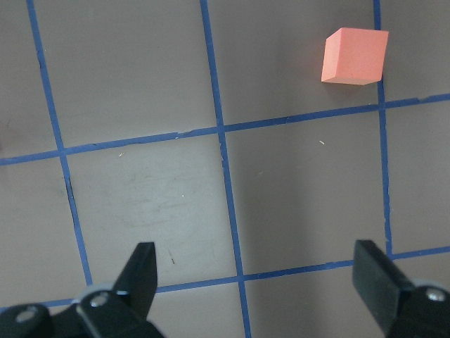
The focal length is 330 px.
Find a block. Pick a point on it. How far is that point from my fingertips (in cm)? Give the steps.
Where the fingertips would meet: at (254, 247), depth: about 15.9 cm
Block: at (355, 51), depth: about 41.6 cm
Forward = object depth - fingertip depth = 41.6 - 15.9 = 25.7 cm
Right of the fingertips: about 14.6 cm
Down from the fingertips: about -18.6 cm
Straight-line distance = sqrt(forward^2 + right^2 + down^2) = sqrt(25.7^2 + 14.6^2 + (-18.6)^2) = 34.9 cm
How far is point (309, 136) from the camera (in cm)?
49.1
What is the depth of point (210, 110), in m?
0.483
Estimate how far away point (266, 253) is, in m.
0.519
